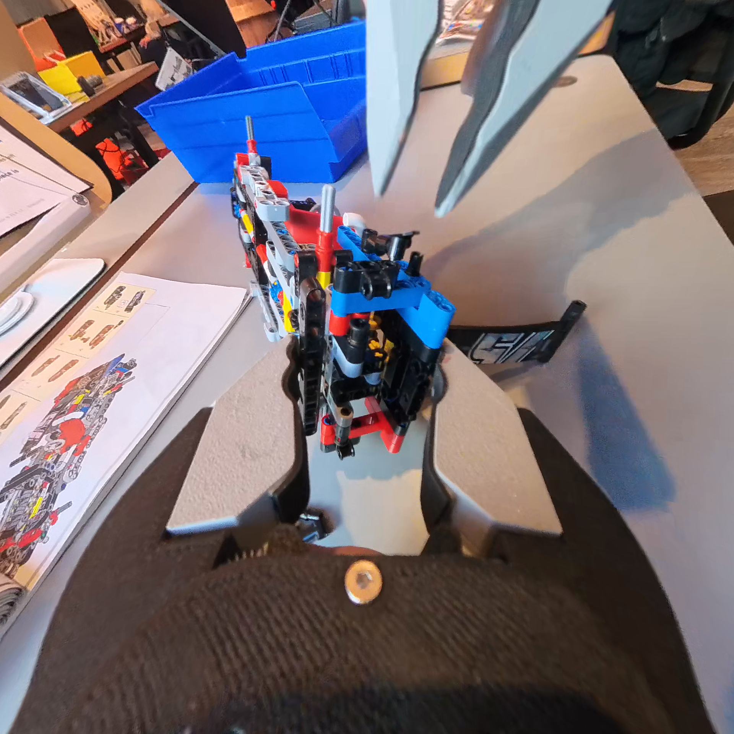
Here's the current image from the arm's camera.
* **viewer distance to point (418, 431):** 7 inches
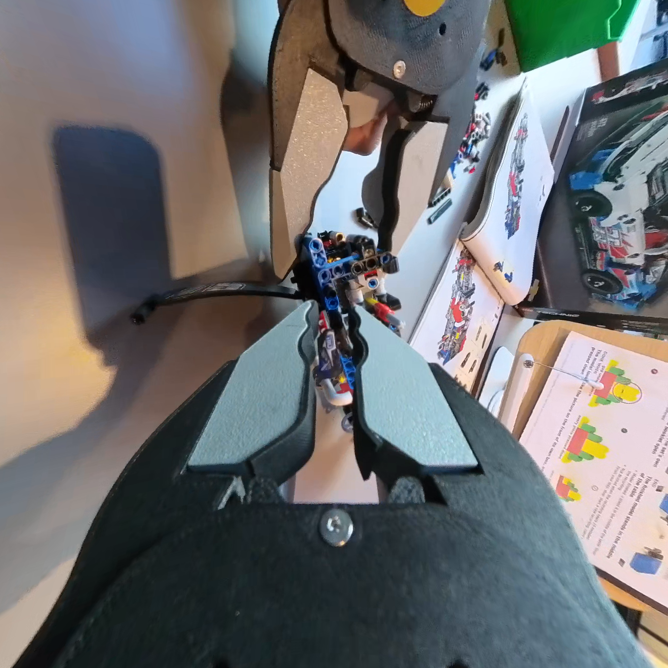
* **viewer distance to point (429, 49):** 5 inches
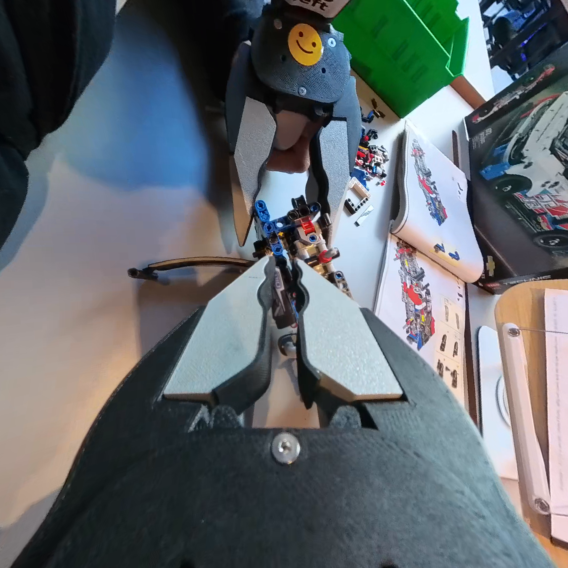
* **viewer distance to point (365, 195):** 14 inches
